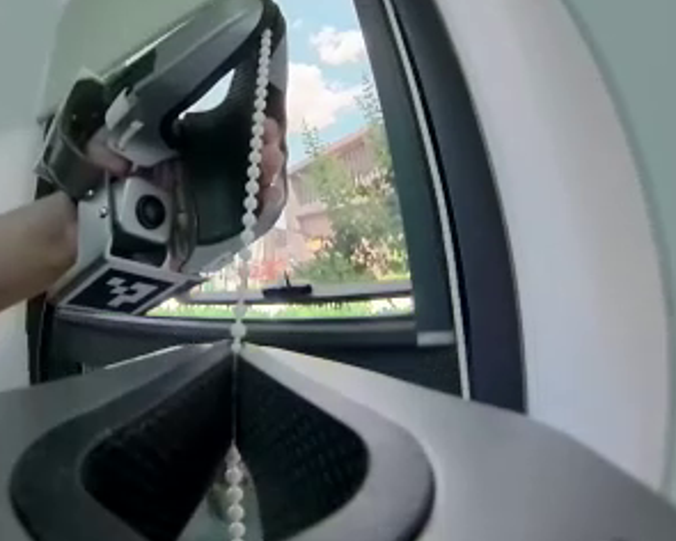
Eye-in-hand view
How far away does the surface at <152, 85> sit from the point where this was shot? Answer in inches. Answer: 5.3 in
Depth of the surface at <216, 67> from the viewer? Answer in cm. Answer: 13.7 cm
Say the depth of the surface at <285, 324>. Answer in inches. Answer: 14.7 in
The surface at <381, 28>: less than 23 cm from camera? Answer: no
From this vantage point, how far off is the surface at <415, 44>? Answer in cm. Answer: 28.5 cm
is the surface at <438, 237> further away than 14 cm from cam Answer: yes
